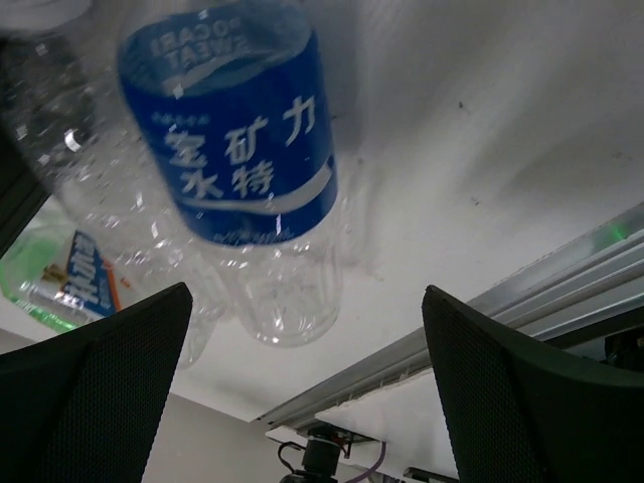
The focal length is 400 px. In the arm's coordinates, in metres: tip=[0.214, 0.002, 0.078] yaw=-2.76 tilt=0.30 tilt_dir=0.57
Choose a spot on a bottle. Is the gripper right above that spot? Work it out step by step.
Bottle: pixel (222, 79)
Where the gripper would land: (352, 171)
Gap right in the image ≈ -0.026 m
Gap up in the image ≈ 0.072 m
Image right, in the arm's axes = (cos(yaw), sin(yaw)) = (cos(-2.76), sin(-2.76)) = (-0.928, -0.372)
Image up, in the arm's axes = (-sin(yaw), cos(yaw)) = (0.372, -0.928)
Move = gap right × image right + gap up × image up = -0.026 × (-0.928, -0.372) + 0.072 × (0.372, -0.928) = (0.051, -0.057) m
Goal = tip + move = (0.214, 0.002) + (0.051, -0.057) = (0.265, -0.055) m
Distance to move = √(0.051² + (-0.057)²) = 0.076 m
Lined up (within 0.02 m)? 0.076 ≥ 0.02, so no
